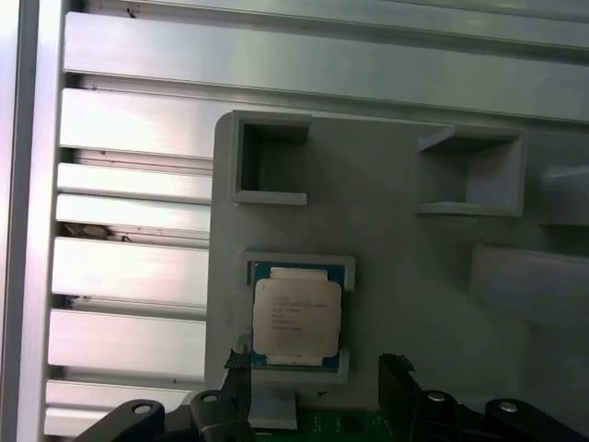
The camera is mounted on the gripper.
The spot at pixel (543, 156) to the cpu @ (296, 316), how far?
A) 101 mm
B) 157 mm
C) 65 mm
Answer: B
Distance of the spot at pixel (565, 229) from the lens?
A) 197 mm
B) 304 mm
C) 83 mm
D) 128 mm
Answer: A
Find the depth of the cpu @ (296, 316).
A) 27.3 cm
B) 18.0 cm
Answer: B
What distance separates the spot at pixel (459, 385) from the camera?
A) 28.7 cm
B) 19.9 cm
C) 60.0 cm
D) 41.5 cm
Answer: B
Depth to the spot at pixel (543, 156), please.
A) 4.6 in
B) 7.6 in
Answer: B
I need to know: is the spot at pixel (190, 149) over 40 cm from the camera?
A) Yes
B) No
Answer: B
